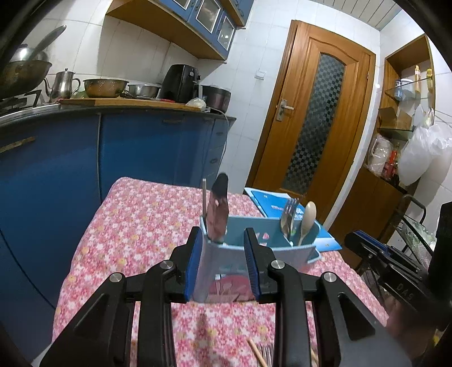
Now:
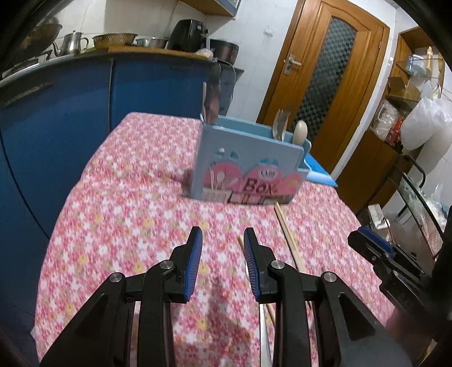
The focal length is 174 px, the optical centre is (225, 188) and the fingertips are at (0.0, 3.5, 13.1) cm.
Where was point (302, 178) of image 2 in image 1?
[311, 266]
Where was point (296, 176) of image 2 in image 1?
[306, 268]
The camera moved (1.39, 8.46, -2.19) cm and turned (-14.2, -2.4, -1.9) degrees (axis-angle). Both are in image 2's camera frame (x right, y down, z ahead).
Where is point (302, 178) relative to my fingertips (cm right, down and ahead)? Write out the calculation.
In image 1: (311, 266)
Lens distortion: too large to triangulate
Depth by eye ≈ 27.3 cm
Right of the camera ≈ 13.0 cm
Down from the camera ≈ -1.7 cm
From the fingertips = (right, down, depth) - fingertips = (13.0, -1.7, 27.3) - (0.0, 3.5, 13.1) = (13.0, -5.2, 14.2) cm
Is that point where the fingertips would close? no
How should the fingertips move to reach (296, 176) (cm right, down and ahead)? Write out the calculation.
In image 1: (306, 268)
Lens distortion: too large to triangulate
Depth by eye ≈ 26.2 cm
Right of the camera ≈ 11.4 cm
Down from the camera ≈ -1.9 cm
From the fingertips = (right, down, depth) - fingertips = (11.4, -1.9, 26.2) - (0.0, 3.5, 13.1) = (11.4, -5.4, 13.1) cm
Is that point where the fingertips would close? no
